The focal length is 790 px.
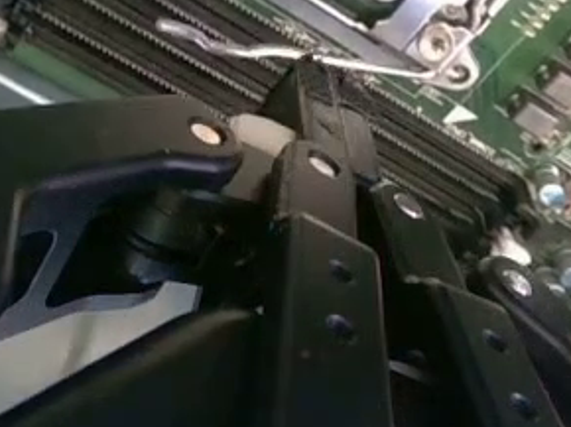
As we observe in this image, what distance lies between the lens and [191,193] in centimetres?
10.6

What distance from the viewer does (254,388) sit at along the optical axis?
0.08 m

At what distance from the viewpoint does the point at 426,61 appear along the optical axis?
0.619ft

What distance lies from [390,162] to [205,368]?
142 mm

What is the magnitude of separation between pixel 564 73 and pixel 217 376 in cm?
14.2

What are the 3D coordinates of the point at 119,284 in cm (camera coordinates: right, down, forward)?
(-2.2, 0.9, 10.6)

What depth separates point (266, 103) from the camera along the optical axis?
158 millimetres

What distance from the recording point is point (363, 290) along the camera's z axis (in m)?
0.09

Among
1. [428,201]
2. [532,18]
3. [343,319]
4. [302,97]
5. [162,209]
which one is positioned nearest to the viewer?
[343,319]

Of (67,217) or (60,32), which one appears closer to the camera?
(67,217)

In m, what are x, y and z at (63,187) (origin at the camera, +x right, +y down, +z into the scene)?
(-0.025, -0.003, 0.088)

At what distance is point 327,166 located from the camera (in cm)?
12.3

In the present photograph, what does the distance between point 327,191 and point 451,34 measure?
86 millimetres

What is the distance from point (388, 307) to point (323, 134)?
0.123 ft

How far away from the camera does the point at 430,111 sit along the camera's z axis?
20.5 cm

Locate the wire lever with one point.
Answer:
(229, 48)

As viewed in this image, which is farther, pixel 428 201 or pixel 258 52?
pixel 428 201

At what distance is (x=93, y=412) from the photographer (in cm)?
6.8
